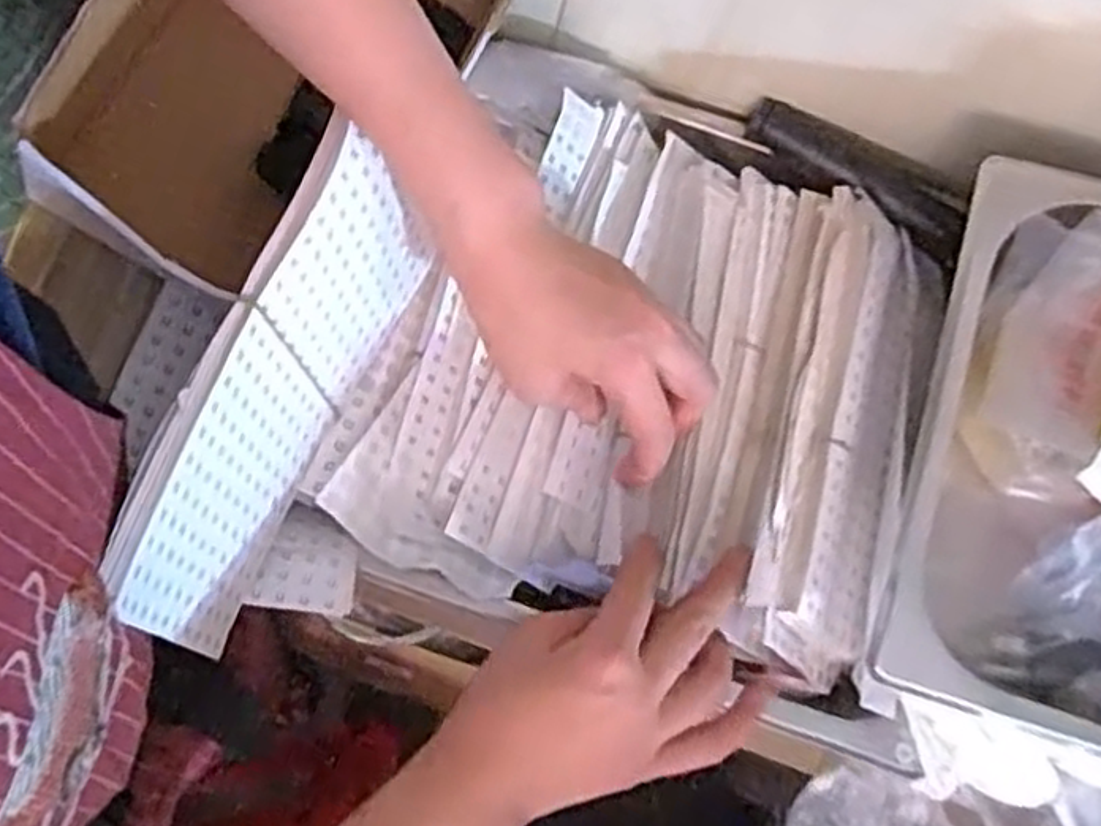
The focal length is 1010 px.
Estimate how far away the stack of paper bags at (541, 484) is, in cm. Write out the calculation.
Edges: (330, 471), (864, 657)
Actual size: about 30.1 cm
Apparent size = sqrt((864 - 330)^2 + (657 - 471)^2) = 565 px
Distance from the camera = focal length * actual size / apparent size = 1010 * 30.1 / 565 = 53.8 cm
